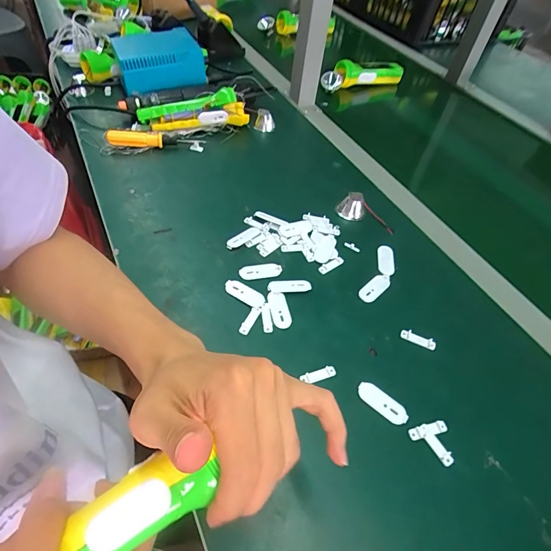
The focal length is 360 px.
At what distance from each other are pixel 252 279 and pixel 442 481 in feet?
0.891

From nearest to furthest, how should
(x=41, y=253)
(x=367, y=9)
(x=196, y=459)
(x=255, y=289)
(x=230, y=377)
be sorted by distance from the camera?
(x=196, y=459), (x=230, y=377), (x=41, y=253), (x=255, y=289), (x=367, y=9)

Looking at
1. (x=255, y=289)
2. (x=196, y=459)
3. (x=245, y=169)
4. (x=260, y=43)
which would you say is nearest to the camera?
(x=196, y=459)

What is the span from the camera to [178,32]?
0.674m

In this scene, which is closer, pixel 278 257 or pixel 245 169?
pixel 278 257

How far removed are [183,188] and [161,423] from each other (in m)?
0.436

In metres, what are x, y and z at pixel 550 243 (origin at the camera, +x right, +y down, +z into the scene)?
(0.516, -0.060, 0.677)

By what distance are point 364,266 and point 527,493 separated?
27.0 centimetres

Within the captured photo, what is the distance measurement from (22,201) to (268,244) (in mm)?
263

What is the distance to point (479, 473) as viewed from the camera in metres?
0.316

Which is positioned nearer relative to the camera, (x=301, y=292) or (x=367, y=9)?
(x=301, y=292)

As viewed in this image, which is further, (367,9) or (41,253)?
(367,9)

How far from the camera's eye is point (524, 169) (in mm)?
874

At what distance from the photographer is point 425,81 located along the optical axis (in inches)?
49.57

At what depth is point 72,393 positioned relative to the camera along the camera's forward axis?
370 mm

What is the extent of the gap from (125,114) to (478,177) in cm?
87.9

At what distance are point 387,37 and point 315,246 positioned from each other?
1.062 m

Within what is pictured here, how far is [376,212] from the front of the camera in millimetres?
533

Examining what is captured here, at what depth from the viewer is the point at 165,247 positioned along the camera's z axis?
1.491ft

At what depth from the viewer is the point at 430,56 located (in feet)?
3.823

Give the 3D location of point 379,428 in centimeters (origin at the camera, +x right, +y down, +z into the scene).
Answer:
(9.6, 14.2, 33.5)

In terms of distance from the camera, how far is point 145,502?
189 mm

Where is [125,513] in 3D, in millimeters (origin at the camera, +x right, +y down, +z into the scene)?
(-78, 124, 188)
